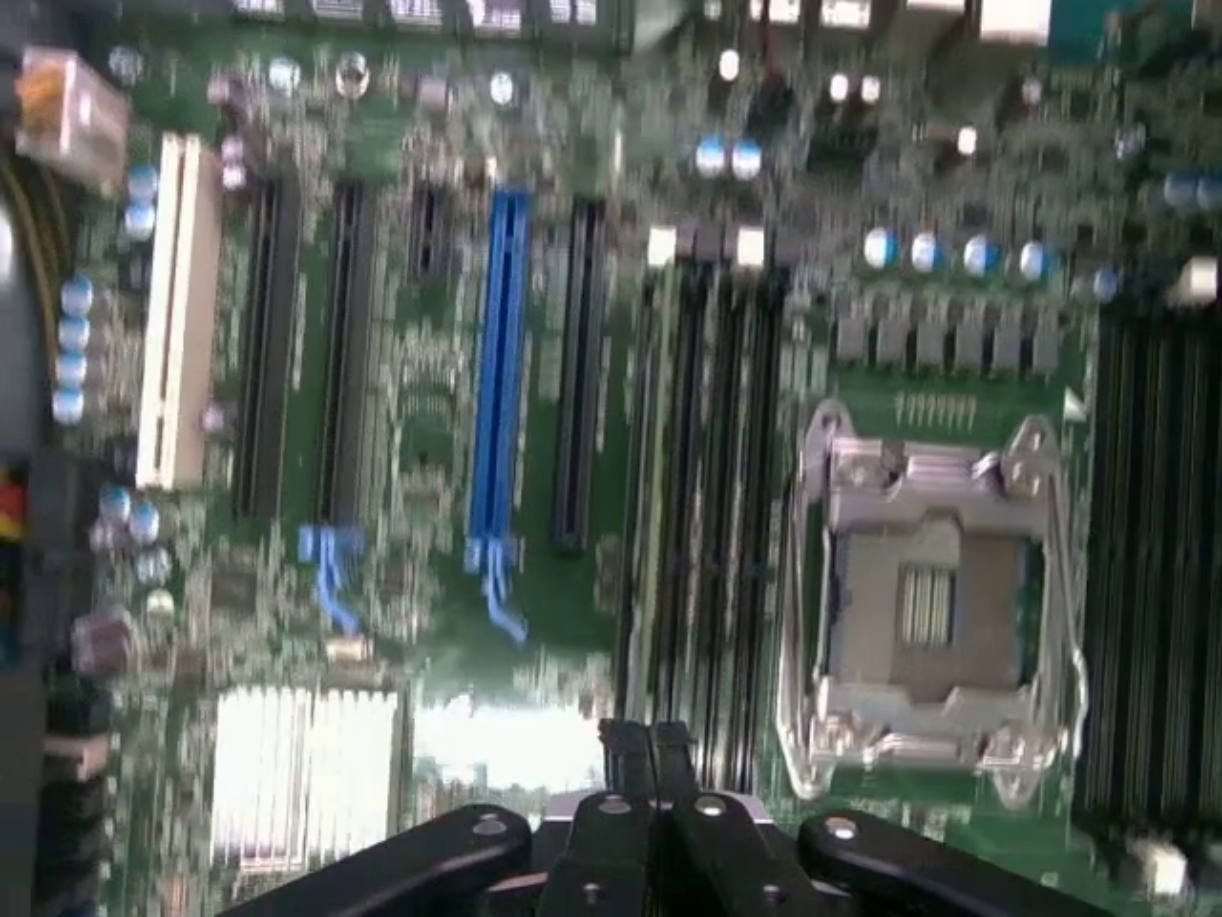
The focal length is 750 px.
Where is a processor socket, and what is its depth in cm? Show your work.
Location: (930, 591)
Edge pixels: (928, 765), (940, 445)
Span in pixels = sqrt((940 - 928)^2 + (765 - 445)^2) = 320 px
Physical span: about 8.4 cm
Depth = focal length * physical span / span in pixels = 750 * 8.4 / 320 = 19.7 cm
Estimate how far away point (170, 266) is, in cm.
18.4
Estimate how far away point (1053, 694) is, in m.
0.197
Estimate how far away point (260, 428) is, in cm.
19.3
